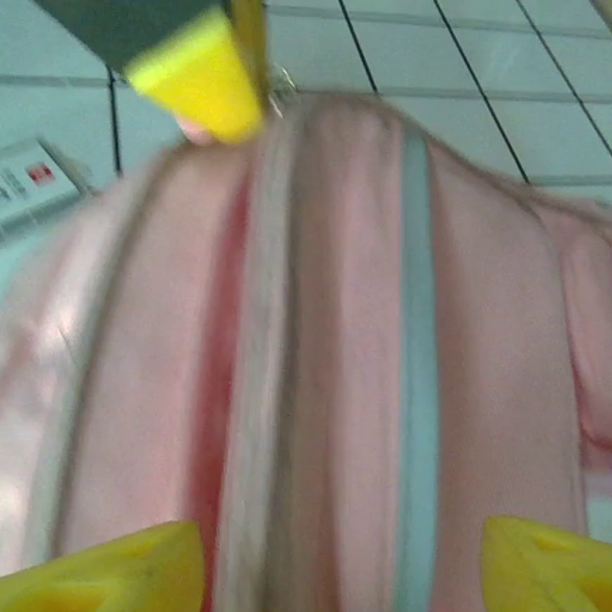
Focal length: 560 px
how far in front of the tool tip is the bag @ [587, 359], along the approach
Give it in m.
0.142 m
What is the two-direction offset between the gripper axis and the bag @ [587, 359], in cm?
right by 10.9 cm; down by 4.0 cm
